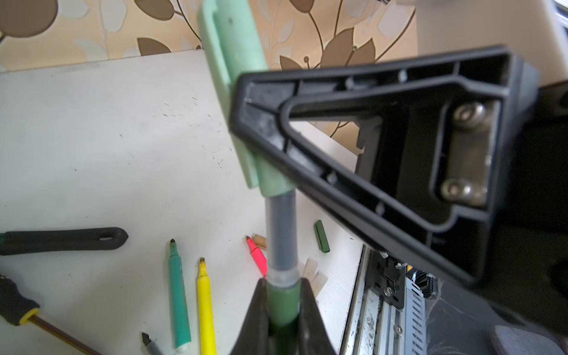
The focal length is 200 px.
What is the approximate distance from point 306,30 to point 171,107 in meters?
0.42

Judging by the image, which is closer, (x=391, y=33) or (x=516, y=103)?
(x=516, y=103)

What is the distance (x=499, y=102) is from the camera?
0.05 meters

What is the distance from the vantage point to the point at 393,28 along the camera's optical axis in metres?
0.47

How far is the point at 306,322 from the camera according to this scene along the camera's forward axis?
6.7 cm

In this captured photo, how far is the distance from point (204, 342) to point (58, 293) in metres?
0.16

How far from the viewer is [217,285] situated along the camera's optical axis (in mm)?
264

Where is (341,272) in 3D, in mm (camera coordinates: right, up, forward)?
(99, -154, 341)

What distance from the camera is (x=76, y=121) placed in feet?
1.12

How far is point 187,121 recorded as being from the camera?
43.4 centimetres

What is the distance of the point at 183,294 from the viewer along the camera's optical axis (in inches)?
9.30

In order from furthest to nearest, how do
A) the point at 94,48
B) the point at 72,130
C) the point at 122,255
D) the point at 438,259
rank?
1. the point at 94,48
2. the point at 72,130
3. the point at 122,255
4. the point at 438,259

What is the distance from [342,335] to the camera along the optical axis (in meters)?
0.28

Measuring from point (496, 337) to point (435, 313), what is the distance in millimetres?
122

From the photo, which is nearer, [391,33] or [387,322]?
[387,322]

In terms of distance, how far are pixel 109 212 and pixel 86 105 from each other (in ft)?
0.78

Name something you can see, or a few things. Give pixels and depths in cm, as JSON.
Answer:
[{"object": "pale green cap", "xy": [237, 61], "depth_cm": 5.5}, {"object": "table", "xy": [92, 138], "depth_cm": 33.2}, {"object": "grey-green pen", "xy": [281, 306], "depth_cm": 6.4}, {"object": "teal pen", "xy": [178, 295], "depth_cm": 23.3}]

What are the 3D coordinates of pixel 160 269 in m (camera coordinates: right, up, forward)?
(-0.157, -0.110, 0.253)
